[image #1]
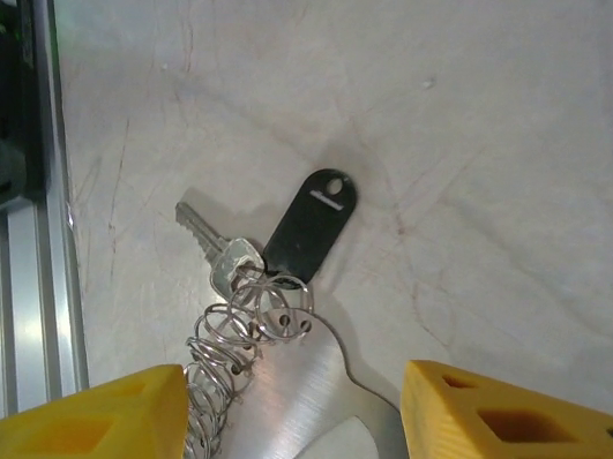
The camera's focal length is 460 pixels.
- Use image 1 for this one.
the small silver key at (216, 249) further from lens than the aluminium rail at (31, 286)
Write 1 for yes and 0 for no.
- 0
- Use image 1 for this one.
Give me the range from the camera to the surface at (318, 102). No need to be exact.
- 7 inches
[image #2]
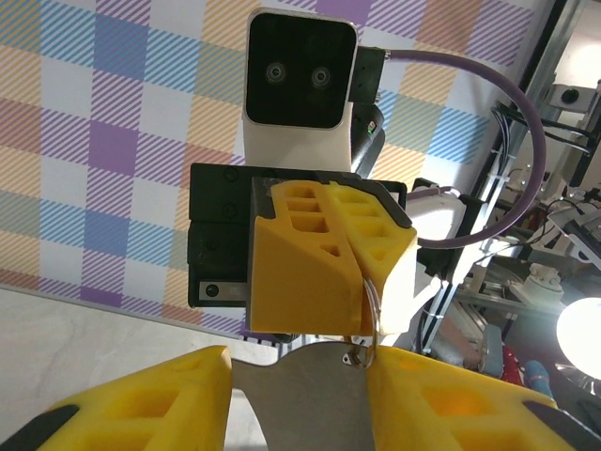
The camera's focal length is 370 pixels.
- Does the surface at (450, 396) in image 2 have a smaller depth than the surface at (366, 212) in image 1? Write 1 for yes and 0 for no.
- 1
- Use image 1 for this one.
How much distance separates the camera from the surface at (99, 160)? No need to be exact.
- 8 inches
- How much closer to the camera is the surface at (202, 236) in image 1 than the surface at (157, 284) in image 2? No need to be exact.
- 23 inches
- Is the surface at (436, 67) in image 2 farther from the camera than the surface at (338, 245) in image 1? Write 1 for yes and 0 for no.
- 1
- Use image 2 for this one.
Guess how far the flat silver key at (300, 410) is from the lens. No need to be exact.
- 4 inches
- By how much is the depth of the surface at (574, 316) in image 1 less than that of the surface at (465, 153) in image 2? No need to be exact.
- 21 inches
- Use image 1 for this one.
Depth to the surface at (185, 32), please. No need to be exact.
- 8 inches
